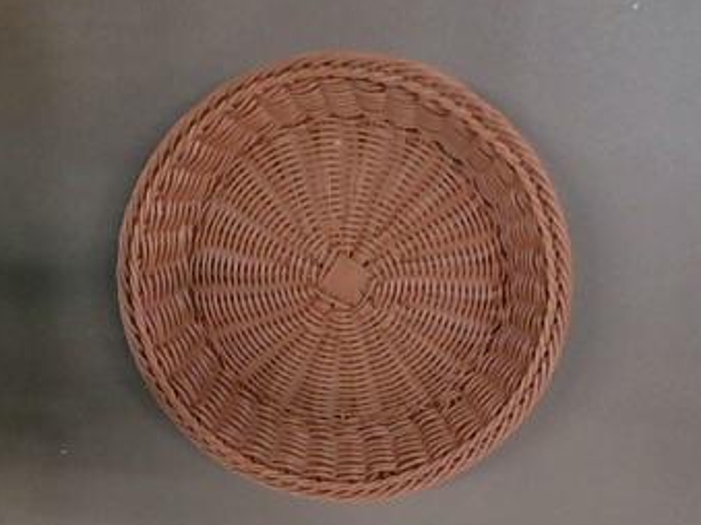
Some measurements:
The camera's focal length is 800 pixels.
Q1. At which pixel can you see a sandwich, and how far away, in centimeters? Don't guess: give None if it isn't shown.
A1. None

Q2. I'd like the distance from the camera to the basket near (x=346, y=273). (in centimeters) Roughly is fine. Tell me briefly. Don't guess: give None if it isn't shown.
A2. Depth: 56 cm.

